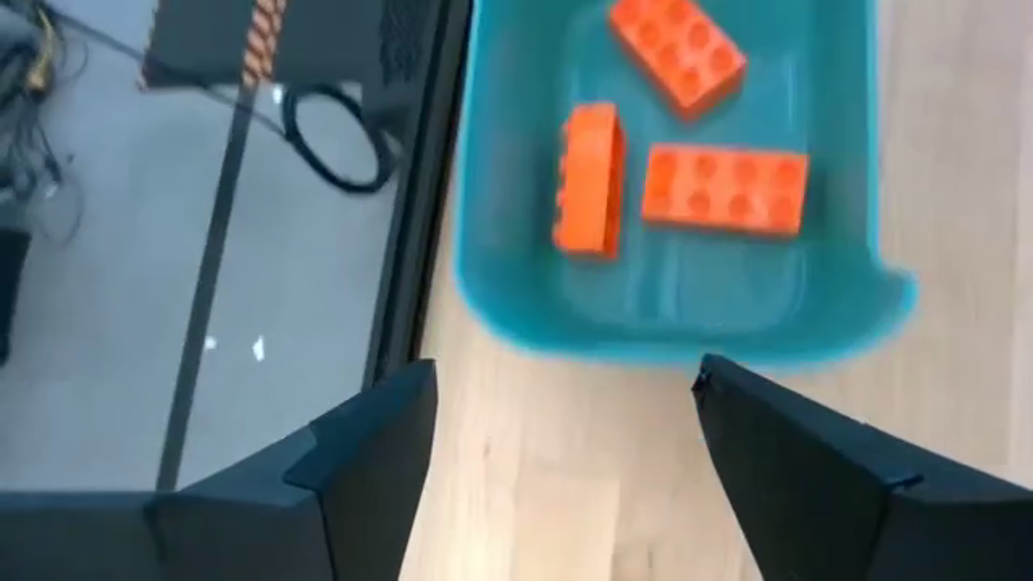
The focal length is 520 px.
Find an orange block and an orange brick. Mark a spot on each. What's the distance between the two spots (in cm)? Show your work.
Orange block: at (715, 188), depth ≈ 20.1 cm
Orange brick: at (586, 233), depth ≈ 20.6 cm
Gap in the image plane ≈ 5.2 cm
Depth gap = 20.6 − 20.1 = 0.5 cm
Straight-line distance = √(gap in the image plane² + depth gap²) = √(5.2² + 0.5²) = 5.2 cm
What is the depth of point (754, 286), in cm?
21.4
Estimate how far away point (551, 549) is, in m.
0.225
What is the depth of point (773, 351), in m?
0.155
